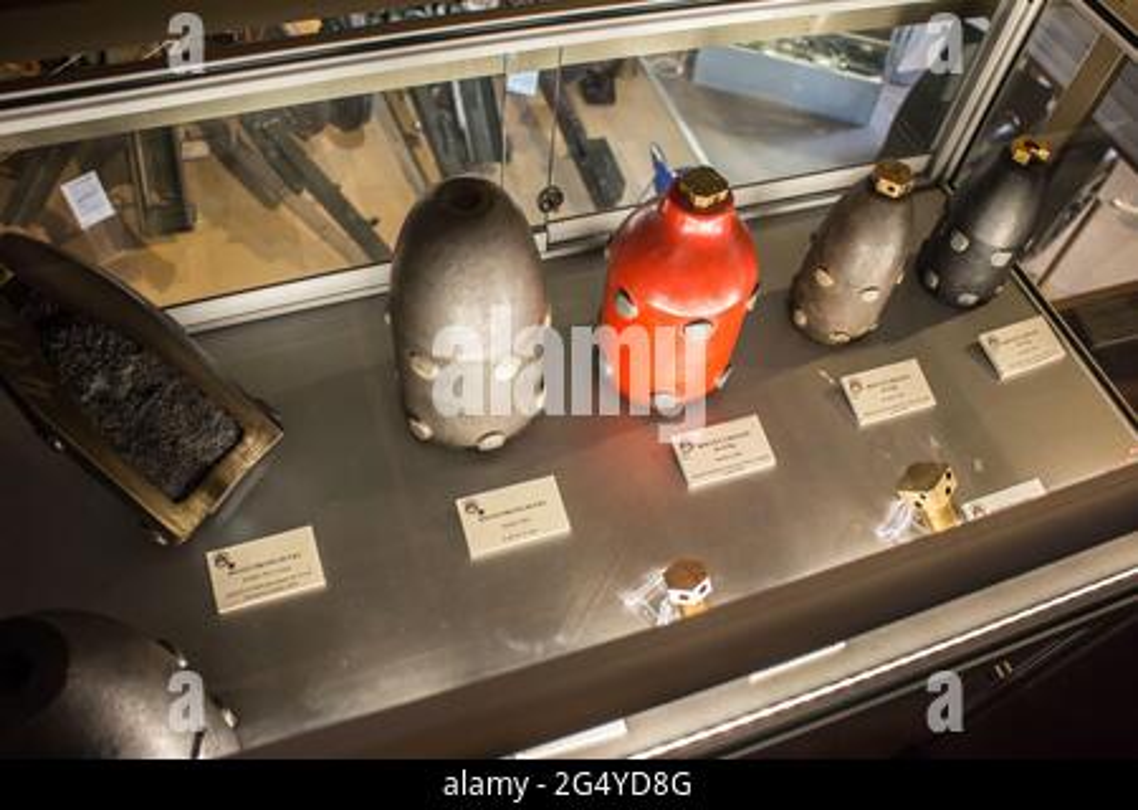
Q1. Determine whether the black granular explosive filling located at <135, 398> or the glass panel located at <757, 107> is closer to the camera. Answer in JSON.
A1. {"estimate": "black granular explosive filling"}

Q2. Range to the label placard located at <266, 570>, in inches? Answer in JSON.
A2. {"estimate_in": 45.9}

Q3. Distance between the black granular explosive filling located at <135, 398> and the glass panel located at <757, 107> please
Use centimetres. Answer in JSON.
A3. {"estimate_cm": 83.2}

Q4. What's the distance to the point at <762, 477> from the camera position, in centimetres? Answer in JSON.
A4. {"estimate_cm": 125.8}

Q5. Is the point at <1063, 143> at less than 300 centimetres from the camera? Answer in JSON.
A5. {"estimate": true}

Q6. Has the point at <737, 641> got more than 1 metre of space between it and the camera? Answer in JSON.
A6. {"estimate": false}

